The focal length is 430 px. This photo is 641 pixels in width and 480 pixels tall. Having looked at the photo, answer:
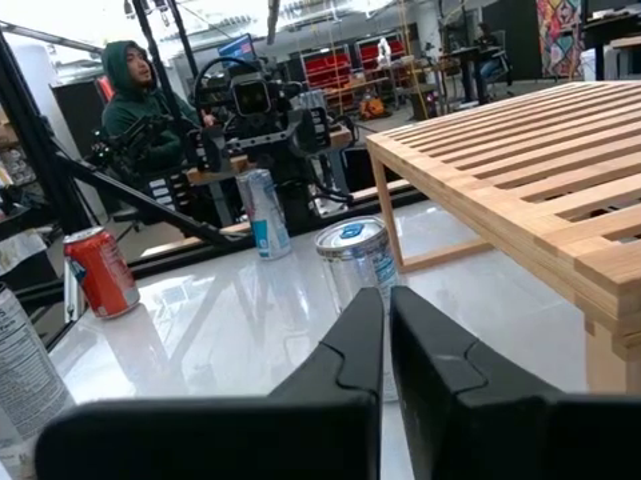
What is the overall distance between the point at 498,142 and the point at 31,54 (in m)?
4.808

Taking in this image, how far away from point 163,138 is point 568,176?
2495mm

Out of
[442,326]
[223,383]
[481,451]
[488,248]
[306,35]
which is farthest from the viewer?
[306,35]

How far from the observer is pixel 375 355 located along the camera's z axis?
2.77 inches

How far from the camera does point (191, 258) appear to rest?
0.751 meters

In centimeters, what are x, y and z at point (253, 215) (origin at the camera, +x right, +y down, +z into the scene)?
(-10.1, -3.8, 66.2)

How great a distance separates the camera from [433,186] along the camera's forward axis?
264mm

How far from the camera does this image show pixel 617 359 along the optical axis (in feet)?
0.409

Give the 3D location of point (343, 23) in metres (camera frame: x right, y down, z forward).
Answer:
(0.224, -2.044, 4.042)

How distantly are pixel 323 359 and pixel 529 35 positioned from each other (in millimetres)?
4484

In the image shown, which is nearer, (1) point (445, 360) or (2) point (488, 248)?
(1) point (445, 360)

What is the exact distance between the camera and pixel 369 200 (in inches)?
30.59

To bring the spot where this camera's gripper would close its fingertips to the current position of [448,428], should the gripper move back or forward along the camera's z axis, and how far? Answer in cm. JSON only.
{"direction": "back", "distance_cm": 4.5}

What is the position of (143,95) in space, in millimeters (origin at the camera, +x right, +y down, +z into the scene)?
(-957, -787, 2385)

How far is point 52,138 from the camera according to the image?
712 millimetres

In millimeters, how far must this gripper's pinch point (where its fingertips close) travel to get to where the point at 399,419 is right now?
224

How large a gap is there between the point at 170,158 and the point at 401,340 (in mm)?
2543

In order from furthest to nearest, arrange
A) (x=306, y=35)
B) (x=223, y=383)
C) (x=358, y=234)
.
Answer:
(x=306, y=35)
(x=223, y=383)
(x=358, y=234)

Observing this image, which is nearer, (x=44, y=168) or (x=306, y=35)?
(x=44, y=168)

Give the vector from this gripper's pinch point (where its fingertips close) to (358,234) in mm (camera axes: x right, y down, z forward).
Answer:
(10, -23, 186)

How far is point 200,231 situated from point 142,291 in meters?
0.145

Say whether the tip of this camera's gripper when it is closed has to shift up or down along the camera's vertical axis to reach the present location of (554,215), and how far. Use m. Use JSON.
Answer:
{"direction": "up", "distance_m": 0.028}

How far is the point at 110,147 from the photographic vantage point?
241.8 cm

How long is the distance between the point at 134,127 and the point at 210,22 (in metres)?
1.915

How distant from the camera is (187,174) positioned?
92.63 inches

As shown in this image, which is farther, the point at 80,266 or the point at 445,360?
the point at 80,266

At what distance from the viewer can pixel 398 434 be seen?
11.34 inches
